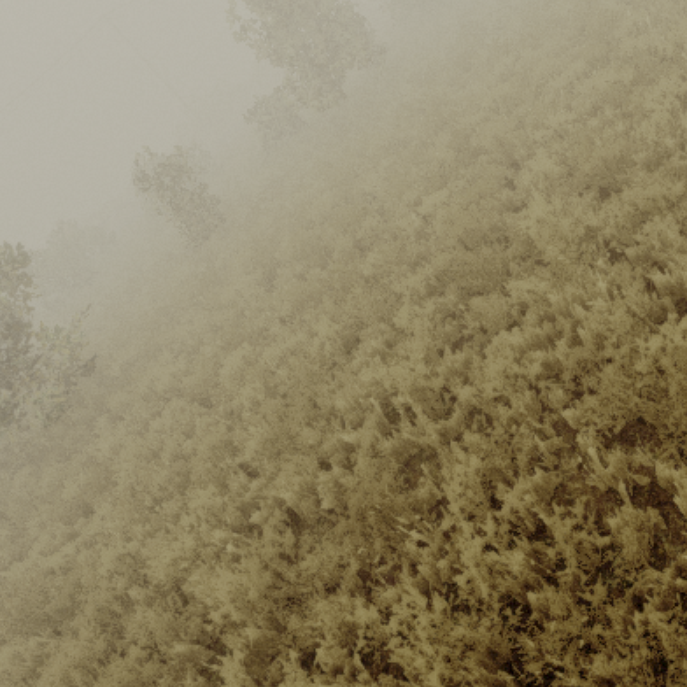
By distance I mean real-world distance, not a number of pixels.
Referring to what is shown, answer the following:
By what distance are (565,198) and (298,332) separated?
4466mm

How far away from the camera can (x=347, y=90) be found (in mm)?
19709

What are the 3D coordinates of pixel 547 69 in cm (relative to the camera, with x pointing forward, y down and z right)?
(900, -485, 360)

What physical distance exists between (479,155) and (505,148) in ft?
3.06

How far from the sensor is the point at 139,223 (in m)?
31.4

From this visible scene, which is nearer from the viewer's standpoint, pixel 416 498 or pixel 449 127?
pixel 416 498

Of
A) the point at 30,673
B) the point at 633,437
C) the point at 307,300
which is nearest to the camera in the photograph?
the point at 633,437

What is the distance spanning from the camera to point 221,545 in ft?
19.2

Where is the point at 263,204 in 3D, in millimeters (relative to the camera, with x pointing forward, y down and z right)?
(16063, -4078, -2250)

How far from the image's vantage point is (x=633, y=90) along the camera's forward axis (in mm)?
6661

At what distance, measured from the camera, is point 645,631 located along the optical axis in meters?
3.27

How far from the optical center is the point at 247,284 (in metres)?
11.3

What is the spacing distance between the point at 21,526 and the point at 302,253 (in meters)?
6.28

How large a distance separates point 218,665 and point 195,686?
0.83 feet

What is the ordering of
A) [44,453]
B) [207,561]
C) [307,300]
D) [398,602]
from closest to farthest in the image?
1. [398,602]
2. [207,561]
3. [307,300]
4. [44,453]

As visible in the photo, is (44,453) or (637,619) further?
(44,453)

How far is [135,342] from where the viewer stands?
538 inches

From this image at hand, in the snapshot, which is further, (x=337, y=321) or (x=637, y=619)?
(x=337, y=321)

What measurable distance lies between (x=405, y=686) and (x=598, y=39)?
9523mm

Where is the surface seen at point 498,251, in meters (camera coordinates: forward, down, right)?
(6.32, -1.09, 1.82)

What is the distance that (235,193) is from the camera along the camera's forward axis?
18.9 meters

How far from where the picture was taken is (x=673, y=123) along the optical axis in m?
5.65

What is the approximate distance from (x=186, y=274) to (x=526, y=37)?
10.3 meters
